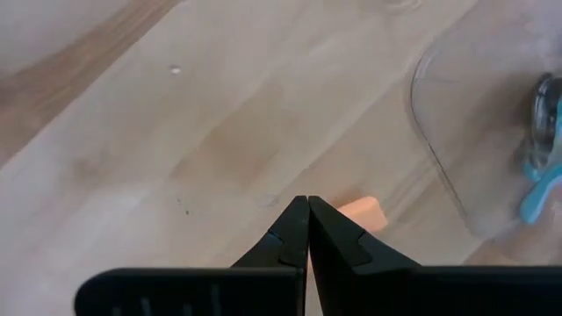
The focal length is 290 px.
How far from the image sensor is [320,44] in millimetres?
122

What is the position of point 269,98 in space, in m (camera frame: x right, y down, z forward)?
(-0.006, -0.026, 0.122)

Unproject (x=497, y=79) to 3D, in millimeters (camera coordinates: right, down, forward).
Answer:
(117, -44, 154)

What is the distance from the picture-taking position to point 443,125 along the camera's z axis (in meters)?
0.152

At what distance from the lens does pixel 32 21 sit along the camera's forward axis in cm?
9.3

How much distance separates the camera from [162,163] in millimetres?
117

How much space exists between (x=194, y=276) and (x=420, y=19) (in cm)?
14.6

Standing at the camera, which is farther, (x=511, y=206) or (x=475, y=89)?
(x=511, y=206)

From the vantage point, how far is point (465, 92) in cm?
15.0

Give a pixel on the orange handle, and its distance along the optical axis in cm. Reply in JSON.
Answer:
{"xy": [362, 211], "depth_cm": 14.3}

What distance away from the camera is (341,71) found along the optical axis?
128mm

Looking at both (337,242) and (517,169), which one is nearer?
(337,242)

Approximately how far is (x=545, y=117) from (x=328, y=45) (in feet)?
0.489

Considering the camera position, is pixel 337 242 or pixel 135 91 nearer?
pixel 337 242

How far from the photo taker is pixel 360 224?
0.145 meters

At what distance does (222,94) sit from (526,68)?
0.168 meters

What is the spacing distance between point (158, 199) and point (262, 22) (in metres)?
0.085

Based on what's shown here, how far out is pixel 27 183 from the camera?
105mm
